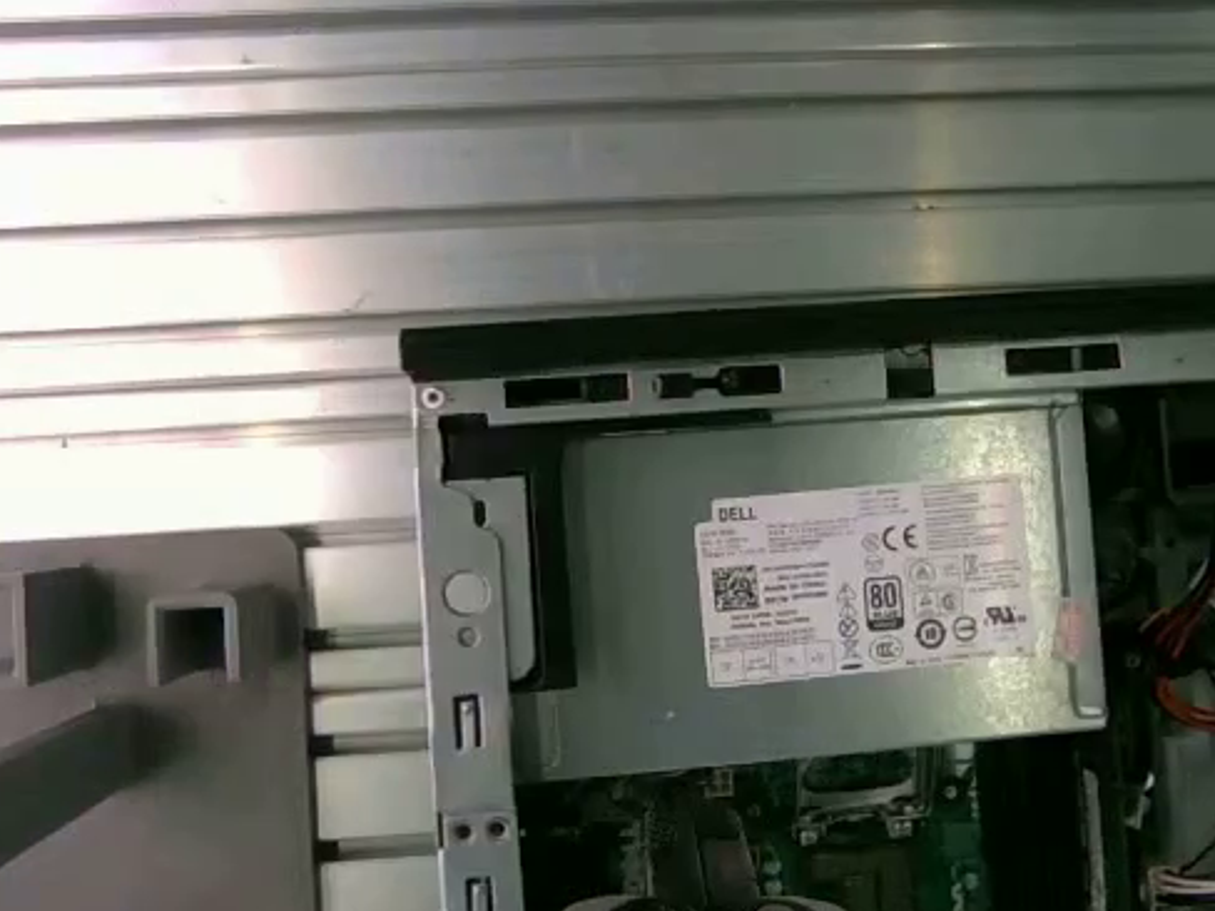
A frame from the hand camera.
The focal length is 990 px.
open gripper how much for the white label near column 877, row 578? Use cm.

roughly 4.1cm

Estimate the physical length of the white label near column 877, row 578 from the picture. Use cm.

I make the white label near column 877, row 578 about 7.7cm.

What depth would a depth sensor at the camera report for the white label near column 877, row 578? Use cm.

Its depth is about 22.5cm.

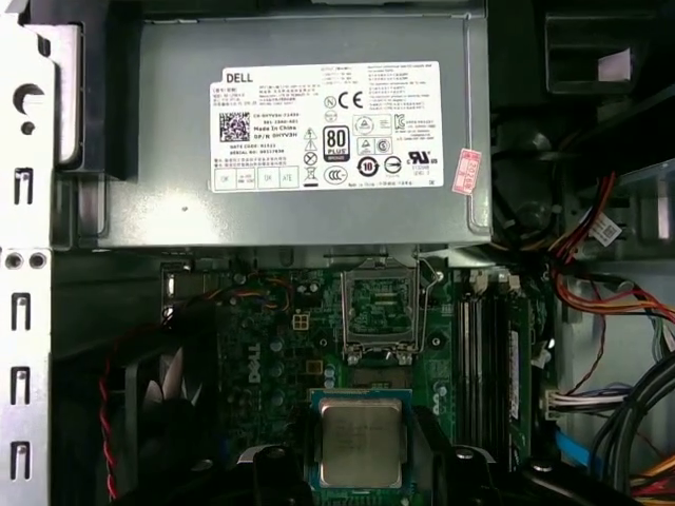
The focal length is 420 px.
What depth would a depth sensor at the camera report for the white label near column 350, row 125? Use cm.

Its depth is about 13.9cm.

